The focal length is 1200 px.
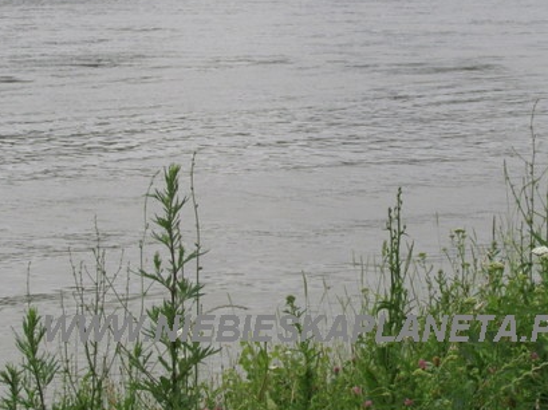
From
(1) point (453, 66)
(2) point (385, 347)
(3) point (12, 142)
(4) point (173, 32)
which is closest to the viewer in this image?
(2) point (385, 347)

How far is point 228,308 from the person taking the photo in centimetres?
807

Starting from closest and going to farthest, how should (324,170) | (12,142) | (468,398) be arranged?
1. (468,398)
2. (324,170)
3. (12,142)

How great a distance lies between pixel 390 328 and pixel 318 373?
104 centimetres

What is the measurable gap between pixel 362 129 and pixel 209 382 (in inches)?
436

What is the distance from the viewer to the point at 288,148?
1532cm

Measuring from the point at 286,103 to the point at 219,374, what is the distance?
1416 cm

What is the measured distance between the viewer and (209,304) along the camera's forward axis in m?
8.30

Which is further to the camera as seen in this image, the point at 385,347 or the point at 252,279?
the point at 252,279

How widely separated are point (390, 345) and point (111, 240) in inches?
254

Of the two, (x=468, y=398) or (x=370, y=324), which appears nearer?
(x=468, y=398)

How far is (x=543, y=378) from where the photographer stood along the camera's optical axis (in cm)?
316

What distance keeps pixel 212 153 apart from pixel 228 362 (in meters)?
8.43

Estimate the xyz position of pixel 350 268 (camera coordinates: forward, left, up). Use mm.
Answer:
(8938, -570, -475)

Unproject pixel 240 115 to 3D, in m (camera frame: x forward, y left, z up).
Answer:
(18.79, 0.52, 1.40)

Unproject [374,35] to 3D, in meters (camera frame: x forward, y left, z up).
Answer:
(38.06, -3.21, 5.43)

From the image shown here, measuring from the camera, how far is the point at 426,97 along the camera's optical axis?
2027 centimetres

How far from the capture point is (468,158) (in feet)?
44.7

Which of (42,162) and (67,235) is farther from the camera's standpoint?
(42,162)

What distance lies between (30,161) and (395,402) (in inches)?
451

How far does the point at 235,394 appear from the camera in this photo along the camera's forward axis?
4.85 meters

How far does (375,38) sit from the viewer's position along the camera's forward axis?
36665 mm

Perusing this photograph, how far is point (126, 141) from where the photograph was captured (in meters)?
16.2
